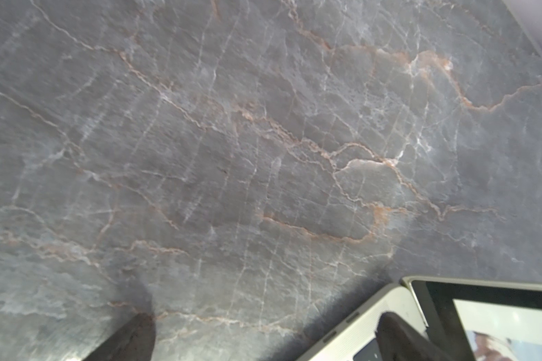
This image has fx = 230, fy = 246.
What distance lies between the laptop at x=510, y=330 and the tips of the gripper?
roughly 106mm

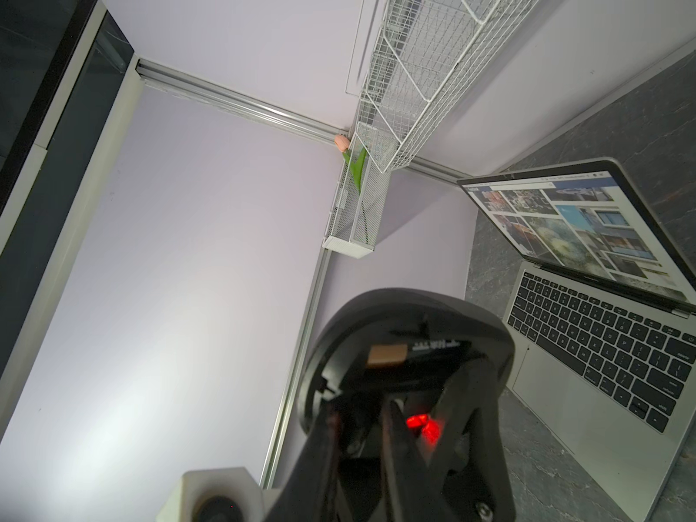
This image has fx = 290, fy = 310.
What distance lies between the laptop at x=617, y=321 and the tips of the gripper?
roughly 442mm

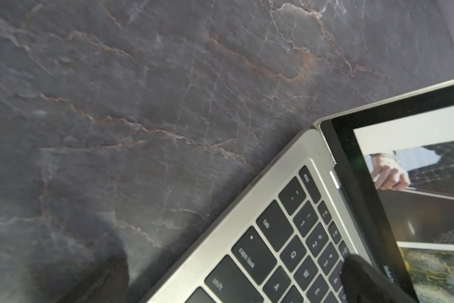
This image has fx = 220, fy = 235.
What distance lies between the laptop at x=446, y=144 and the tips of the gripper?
roughly 121mm

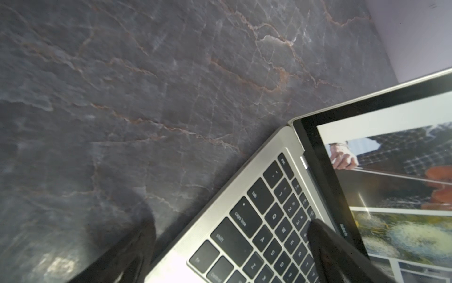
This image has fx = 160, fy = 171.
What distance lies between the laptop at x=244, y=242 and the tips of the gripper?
roughly 36mm

